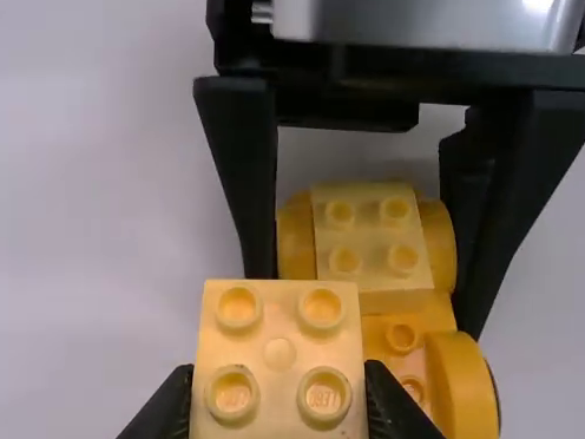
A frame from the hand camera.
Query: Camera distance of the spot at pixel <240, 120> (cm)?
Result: 11.8 cm
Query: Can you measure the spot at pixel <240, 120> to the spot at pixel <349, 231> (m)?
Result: 0.045 m
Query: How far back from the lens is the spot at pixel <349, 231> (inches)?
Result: 5.3 in
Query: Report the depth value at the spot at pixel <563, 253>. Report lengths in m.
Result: 0.174 m
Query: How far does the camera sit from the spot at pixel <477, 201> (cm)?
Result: 15.8 cm
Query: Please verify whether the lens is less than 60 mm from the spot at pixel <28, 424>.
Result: No
